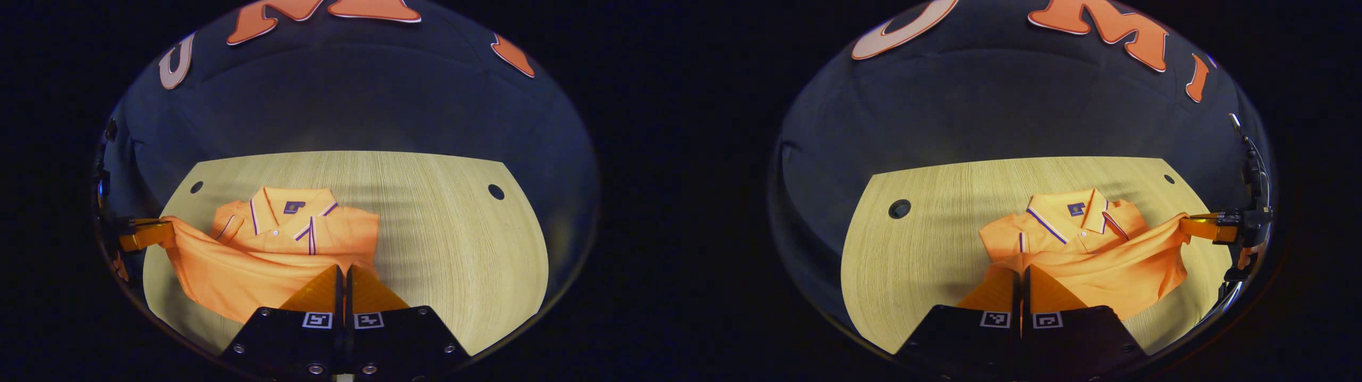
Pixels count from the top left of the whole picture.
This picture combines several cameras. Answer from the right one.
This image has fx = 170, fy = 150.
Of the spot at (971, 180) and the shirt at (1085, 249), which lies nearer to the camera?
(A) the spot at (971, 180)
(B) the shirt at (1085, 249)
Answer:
(B)
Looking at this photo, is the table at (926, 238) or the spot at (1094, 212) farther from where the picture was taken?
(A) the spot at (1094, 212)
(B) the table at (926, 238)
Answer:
(A)
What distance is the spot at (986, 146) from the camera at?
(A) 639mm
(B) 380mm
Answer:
(B)
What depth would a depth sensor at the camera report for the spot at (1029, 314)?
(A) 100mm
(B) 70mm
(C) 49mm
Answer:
(B)
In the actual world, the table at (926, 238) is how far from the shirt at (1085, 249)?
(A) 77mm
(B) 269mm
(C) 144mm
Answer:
(B)
